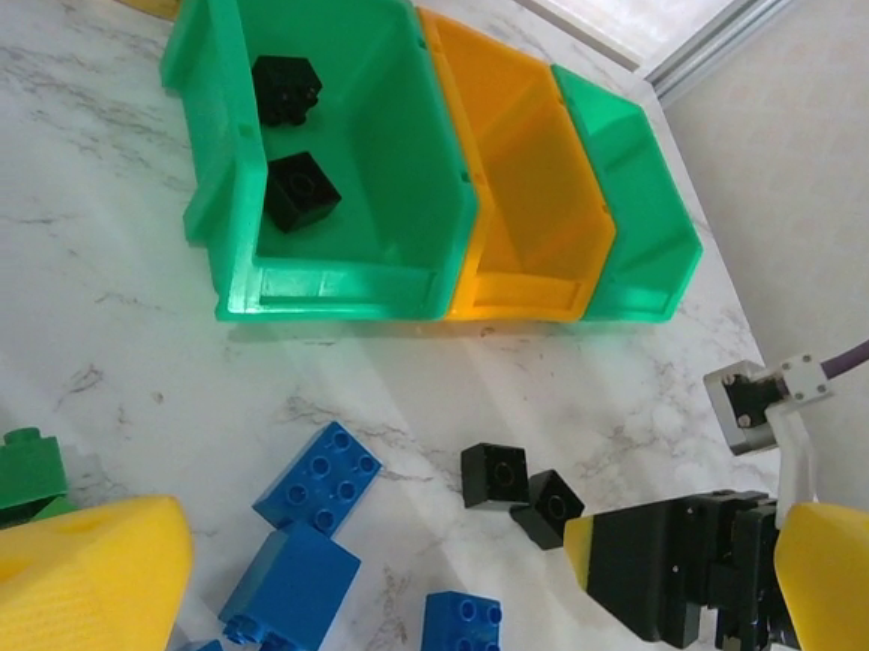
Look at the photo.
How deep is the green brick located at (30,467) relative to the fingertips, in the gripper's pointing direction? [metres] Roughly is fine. 0.07
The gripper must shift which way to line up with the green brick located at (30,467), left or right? left
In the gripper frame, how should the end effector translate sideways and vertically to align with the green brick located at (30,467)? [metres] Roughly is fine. left: 0.14 / down: 0.05
